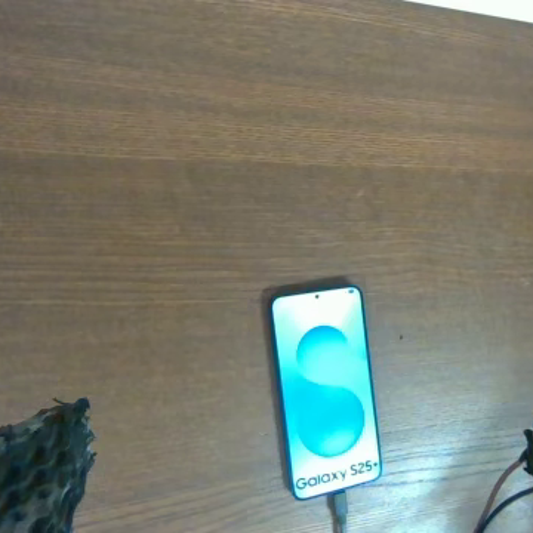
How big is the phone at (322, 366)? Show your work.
Real size ≈ 15.7 cm
Edge pixels: (314, 291), (337, 491)
Apparent size = √((337 - 314)² + (491 - 291)²) = 201 px
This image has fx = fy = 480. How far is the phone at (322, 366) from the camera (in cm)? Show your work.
Distance = focal length · real size / apparent size = 480 · 15.7 / 201 = 37.5 cm
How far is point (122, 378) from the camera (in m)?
0.334
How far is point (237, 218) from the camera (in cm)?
36.4
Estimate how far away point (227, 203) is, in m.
0.362
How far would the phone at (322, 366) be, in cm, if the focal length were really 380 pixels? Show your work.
Distance = focal length · real size / apparent size = 380 · 15.7 / 201 = 29.7 cm
